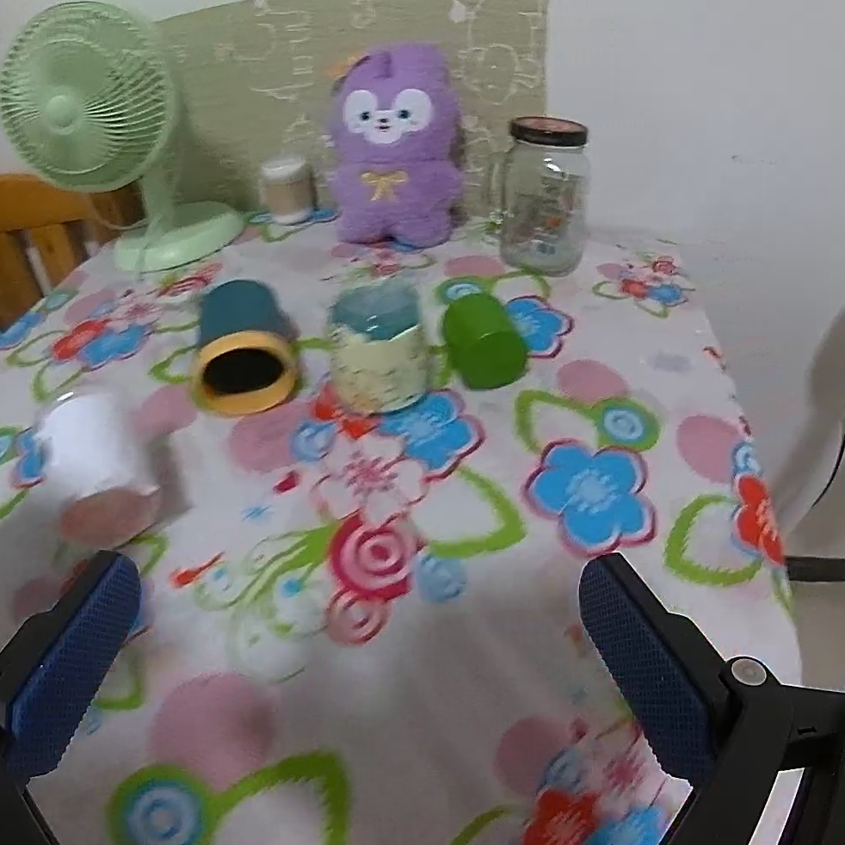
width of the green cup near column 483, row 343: 51 millimeters
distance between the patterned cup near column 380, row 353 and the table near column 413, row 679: 181 millimeters
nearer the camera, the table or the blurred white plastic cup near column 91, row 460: The table
